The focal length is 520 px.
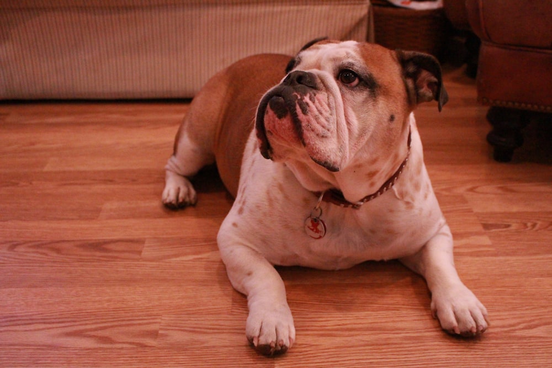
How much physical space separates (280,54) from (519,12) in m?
1.08

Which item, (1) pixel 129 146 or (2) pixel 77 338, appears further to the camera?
(1) pixel 129 146

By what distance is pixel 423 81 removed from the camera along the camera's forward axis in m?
1.63

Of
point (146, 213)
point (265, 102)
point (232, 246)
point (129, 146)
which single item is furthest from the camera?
point (129, 146)

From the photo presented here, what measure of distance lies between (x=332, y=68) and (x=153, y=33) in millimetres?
2174

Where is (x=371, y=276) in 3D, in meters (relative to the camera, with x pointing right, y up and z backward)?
(0.35, -0.34, -1.91)

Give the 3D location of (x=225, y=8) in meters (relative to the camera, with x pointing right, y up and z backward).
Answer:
(-0.32, 1.13, -3.30)

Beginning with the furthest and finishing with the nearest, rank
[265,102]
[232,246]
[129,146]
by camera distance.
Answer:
[129,146] > [232,246] > [265,102]

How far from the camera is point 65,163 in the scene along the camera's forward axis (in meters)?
2.76

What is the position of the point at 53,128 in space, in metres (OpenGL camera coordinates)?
(-1.37, 0.34, -3.19)

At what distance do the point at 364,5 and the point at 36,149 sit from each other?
220 centimetres

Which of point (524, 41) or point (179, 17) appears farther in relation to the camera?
point (179, 17)

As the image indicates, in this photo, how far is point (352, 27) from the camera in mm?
3414

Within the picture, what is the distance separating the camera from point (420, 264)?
1862 millimetres

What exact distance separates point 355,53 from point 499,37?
121cm

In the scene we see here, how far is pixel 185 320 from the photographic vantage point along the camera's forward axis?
173cm

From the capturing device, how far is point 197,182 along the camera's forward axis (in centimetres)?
260

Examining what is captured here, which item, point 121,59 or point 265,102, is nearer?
point 265,102

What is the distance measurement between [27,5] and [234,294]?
2.53 meters

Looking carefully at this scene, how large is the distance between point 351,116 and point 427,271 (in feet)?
2.24

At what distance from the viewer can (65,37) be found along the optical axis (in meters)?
3.37

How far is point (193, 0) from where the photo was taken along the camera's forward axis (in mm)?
3270

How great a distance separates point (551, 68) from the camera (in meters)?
2.32
